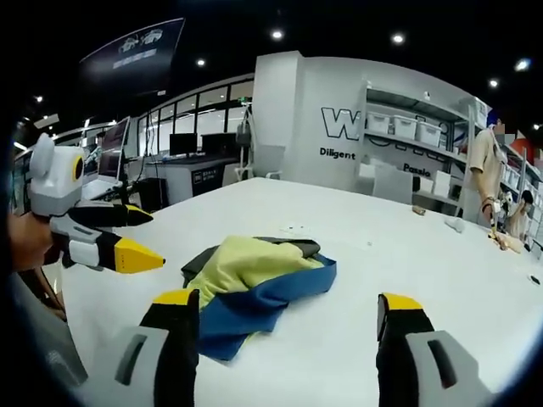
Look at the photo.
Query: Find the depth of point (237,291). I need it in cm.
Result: ~23.7 centimeters
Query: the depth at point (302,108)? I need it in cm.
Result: ~239.3 centimeters
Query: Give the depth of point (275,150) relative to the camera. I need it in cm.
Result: ~225.5 centimeters
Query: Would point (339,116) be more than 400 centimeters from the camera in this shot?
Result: no
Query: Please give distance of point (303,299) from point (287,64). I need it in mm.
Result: ~2931 millimeters
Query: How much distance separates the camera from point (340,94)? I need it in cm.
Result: ~210.9 centimeters
